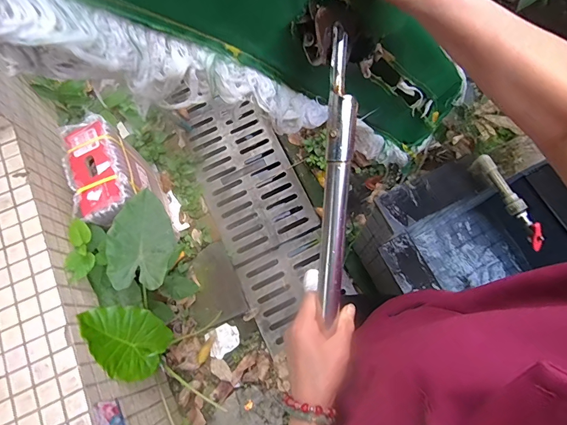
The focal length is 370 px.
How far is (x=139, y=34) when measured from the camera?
299mm

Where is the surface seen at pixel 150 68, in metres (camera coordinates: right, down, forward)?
(-0.118, -0.127, 0.325)

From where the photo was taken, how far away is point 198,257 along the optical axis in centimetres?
139.6

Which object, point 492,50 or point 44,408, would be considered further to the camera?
point 44,408

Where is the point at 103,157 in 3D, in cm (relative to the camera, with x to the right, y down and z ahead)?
(-53.2, -16.4, 109.1)

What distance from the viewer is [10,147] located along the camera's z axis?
3.293ft

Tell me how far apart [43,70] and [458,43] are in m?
0.346

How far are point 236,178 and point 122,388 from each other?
83.6cm

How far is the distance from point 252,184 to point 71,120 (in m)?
0.716

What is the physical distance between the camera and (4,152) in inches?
39.30

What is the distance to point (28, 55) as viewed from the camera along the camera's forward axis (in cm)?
26.9

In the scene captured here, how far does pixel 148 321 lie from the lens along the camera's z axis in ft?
3.407

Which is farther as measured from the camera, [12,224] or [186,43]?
[12,224]

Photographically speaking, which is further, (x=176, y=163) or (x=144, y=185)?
(x=176, y=163)

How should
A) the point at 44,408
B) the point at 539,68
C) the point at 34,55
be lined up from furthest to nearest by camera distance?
1. the point at 44,408
2. the point at 539,68
3. the point at 34,55

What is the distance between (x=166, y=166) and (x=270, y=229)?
1.655ft

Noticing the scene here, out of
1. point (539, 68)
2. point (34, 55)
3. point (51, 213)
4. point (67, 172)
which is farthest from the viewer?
point (67, 172)

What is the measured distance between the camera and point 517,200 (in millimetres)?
877

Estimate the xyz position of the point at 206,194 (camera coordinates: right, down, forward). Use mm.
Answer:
(-309, -73, 1482)

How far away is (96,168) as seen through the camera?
1.089m

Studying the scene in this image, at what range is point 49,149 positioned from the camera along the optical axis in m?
1.165

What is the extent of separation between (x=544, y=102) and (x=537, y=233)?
669 millimetres

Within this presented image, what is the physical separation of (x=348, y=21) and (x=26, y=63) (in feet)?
0.940
